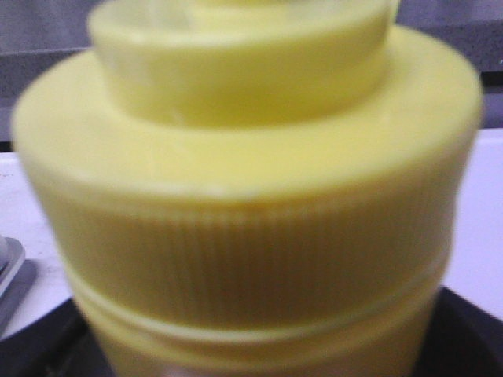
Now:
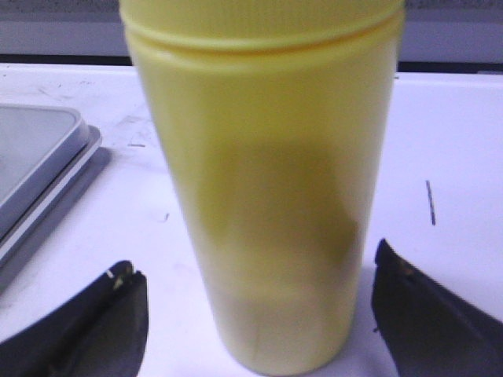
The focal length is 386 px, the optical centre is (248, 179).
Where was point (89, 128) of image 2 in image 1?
[8, 243]
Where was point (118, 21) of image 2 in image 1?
hidden
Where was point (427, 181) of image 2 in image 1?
hidden
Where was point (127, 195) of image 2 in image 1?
hidden
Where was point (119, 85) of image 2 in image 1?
hidden
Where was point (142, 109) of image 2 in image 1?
hidden
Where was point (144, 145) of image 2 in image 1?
hidden
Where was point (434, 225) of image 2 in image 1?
hidden
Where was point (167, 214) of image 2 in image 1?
hidden
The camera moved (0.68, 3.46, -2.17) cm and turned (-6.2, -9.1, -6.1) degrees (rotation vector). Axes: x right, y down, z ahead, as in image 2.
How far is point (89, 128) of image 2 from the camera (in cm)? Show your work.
Match in image 1: (8, 243)
Lens distortion: small
With the camera's turn undone = (8, 243) rotated by (6.2, 9.1, 6.1) degrees = (85, 177)
Parallax in y = 177 - 128 = 49 px
Pixels from centre = 177 - 179 = -2 px
Depth = (focal length * move down - pixels from centre * move ahead) / parallax = (386 * 3.46 - (-2) * (-2.17)) / 49 = (1335.56 - 4.34) / 49 = 1331.22 / 49 = 27.2 cm
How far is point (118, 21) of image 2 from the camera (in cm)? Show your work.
Match in image 1: hidden, so can't triangulate
Estimated depth ≈ 37.8 cm
